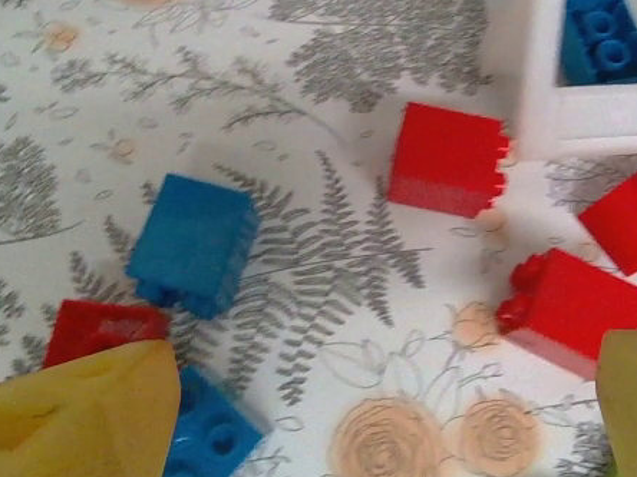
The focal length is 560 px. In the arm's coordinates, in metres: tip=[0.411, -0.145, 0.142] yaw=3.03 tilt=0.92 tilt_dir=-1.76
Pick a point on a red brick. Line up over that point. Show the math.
Red brick: at (446, 161)
Spot straight below the gripper: (353, 403)
Offset right in the picture: about 0.033 m
Offset up in the picture: about 0.081 m
Picture right, in the arm's axes = (cos(yaw), sin(yaw)) = (cos(3.03), sin(3.03)) = (-0.994, 0.111)
Picture up, in the arm's axes = (-sin(yaw), cos(yaw)) = (-0.111, -0.994)
Move = offset right * picture right + offset up * picture up = 0.033 * (-0.994, 0.111) + 0.081 * (-0.111, -0.994) = (-0.042, -0.077) m
Goal = tip + move = (0.411, -0.145) + (-0.042, -0.077) = (0.369, -0.222) m
Length of the move = sqrt((-0.042)^2 + (-0.077)^2) = 0.088 m
Lined up before the move (within 0.02 m)? 0.088 >= 0.02, so no
